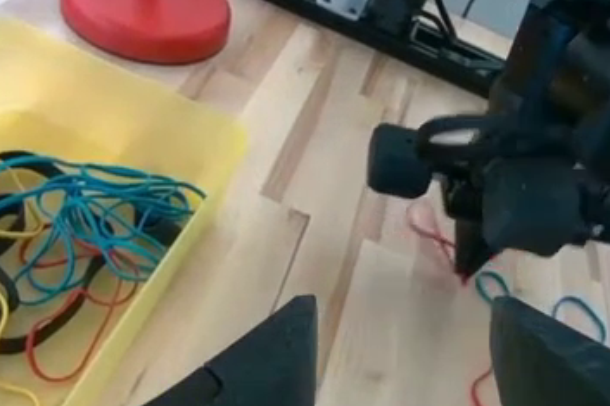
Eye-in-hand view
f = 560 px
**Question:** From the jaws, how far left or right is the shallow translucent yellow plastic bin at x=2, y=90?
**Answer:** For the shallow translucent yellow plastic bin: 25.9 centimeters to the left.

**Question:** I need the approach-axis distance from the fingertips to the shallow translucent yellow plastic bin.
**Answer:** About 30.1 centimeters.

